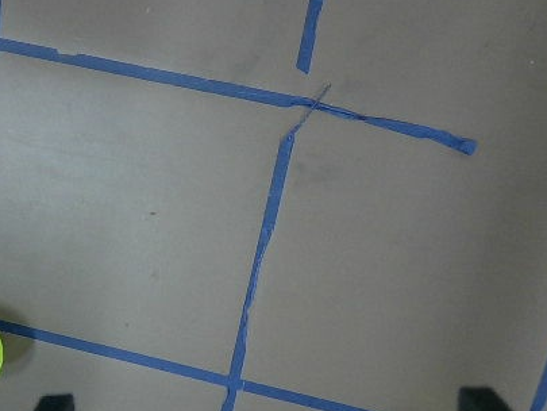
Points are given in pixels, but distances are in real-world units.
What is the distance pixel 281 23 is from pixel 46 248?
0.257 metres

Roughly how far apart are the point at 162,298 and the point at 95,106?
162 millimetres

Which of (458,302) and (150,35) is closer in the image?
(150,35)

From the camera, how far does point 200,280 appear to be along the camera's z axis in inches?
19.59

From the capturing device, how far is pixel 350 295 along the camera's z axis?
1.622 feet

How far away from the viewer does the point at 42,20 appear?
1.514 ft

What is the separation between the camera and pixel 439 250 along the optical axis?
0.485 meters

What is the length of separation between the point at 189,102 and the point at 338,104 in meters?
0.111

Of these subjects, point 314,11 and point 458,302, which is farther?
point 458,302

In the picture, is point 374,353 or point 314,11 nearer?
point 314,11

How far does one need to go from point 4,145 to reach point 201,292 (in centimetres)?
19.7

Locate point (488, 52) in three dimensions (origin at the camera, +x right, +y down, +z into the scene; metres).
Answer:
(0.151, -0.109, 0.455)

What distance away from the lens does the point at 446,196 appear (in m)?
0.476

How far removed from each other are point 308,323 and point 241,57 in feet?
0.696

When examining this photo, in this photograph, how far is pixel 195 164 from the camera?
0.479 m

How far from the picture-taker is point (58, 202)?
19.29 inches

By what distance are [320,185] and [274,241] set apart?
0.183ft

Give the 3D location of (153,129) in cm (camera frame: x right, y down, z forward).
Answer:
(-9.2, -5.9, 47.5)

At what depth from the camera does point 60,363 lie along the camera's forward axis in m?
0.517

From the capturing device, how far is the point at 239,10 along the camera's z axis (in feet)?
1.492

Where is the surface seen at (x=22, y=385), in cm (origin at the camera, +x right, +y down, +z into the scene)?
(-21.4, 15.4, 52.4)
